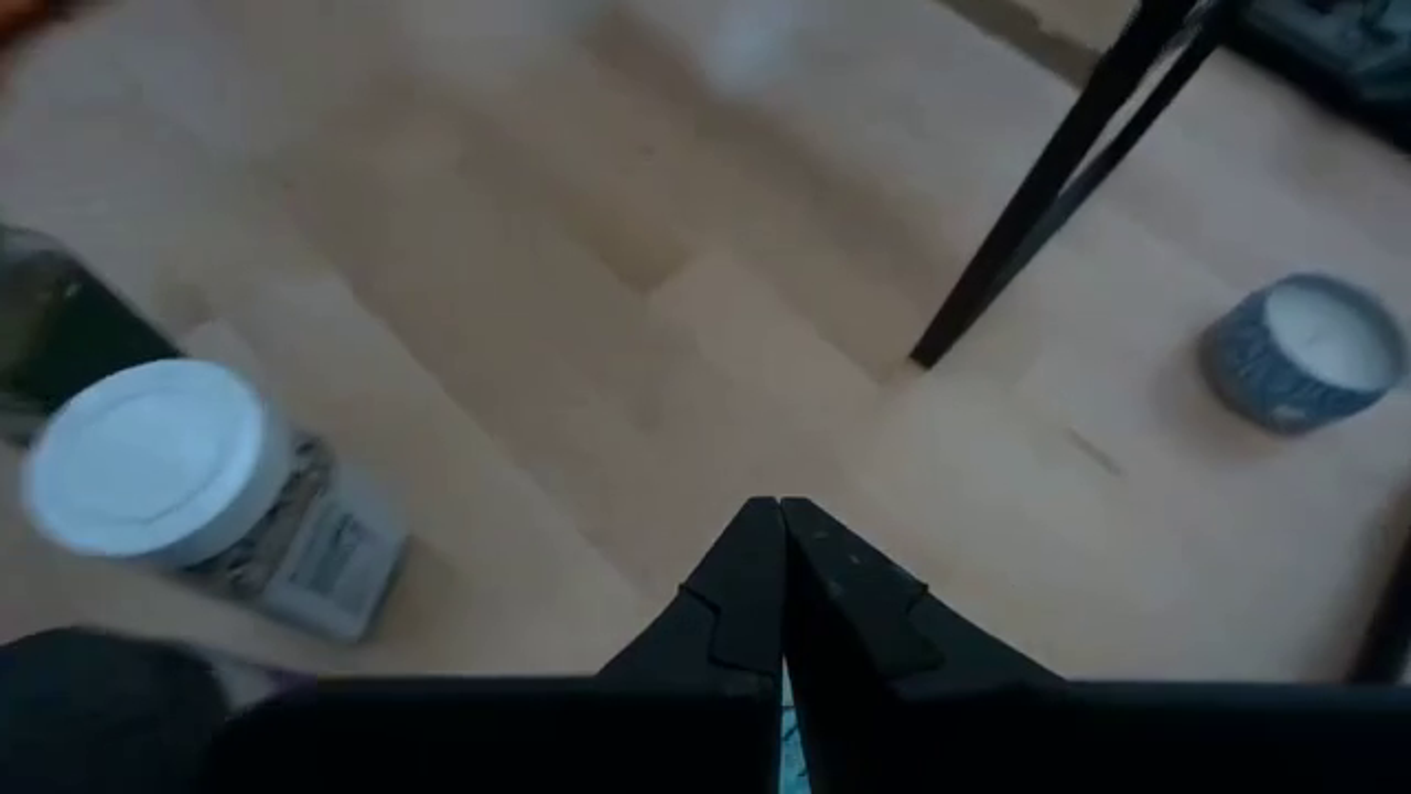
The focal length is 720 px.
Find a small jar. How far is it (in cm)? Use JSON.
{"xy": [179, 484], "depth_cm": 14.6}
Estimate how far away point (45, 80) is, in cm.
32.8
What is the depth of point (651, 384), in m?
0.288
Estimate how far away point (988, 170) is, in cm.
36.3
